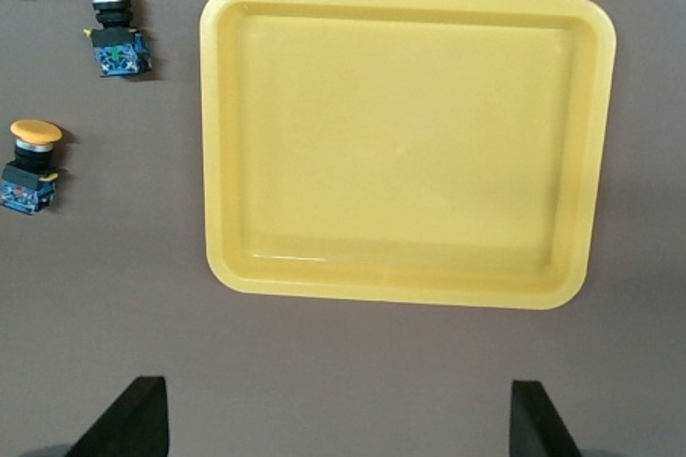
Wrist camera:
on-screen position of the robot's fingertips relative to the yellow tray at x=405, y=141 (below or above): below
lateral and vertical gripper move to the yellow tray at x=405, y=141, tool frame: right by 0.033 metres; up by 0.053 metres
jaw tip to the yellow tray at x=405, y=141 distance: 0.369 metres
